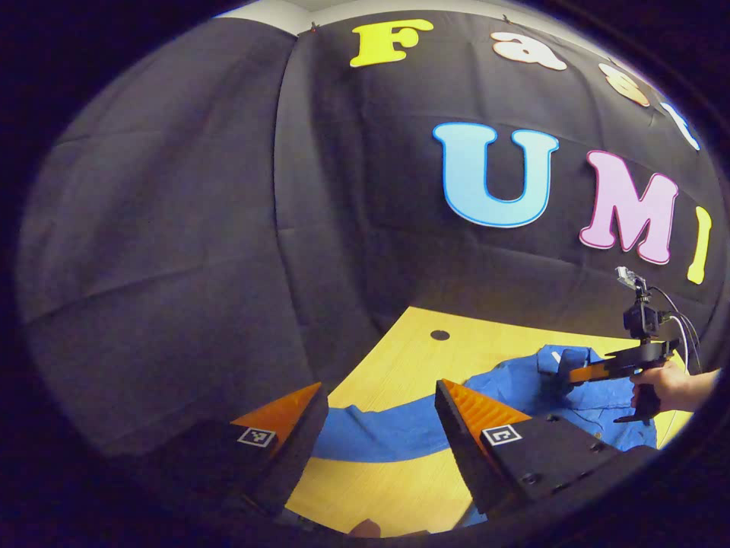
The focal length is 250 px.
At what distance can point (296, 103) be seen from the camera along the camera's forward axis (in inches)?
21.40

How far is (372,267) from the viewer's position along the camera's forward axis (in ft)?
2.43

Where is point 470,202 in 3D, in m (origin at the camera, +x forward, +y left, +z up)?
(0.539, -0.258, 0.205)

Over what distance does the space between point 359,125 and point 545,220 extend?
1.898 ft

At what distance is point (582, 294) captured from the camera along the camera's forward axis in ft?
1.60

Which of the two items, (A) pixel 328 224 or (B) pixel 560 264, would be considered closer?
(B) pixel 560 264

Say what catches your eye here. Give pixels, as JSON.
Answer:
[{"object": "black cloth wall", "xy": [197, 227]}]

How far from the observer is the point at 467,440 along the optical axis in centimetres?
7.1

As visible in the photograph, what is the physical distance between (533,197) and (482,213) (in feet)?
0.48

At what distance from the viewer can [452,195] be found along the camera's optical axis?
1.815ft

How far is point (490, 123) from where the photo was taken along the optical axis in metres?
0.43

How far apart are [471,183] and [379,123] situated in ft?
1.02

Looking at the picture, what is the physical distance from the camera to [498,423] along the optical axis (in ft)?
0.25

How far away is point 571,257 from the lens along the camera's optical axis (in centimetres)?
47.0

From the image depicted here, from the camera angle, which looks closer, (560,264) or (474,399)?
(474,399)

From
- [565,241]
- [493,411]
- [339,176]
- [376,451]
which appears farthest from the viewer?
[339,176]

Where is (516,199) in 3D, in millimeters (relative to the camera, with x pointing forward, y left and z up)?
(485, -366, 210)

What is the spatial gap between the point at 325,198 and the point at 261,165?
0.728ft
